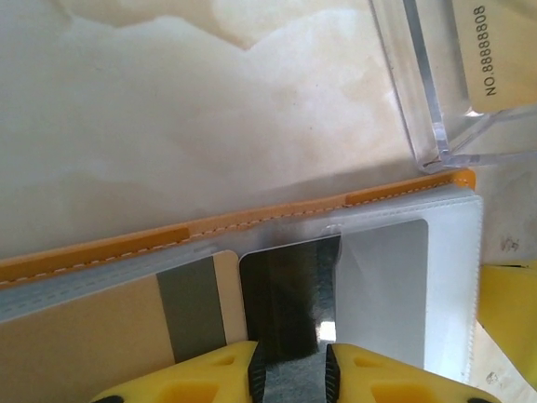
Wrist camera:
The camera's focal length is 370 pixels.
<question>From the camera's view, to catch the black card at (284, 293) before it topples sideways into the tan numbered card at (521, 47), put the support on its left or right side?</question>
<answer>Right.</answer>
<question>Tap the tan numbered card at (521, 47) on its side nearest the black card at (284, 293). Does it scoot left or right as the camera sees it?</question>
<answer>Right.</answer>
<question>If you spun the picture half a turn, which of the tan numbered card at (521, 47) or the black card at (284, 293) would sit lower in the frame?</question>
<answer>The tan numbered card.</answer>
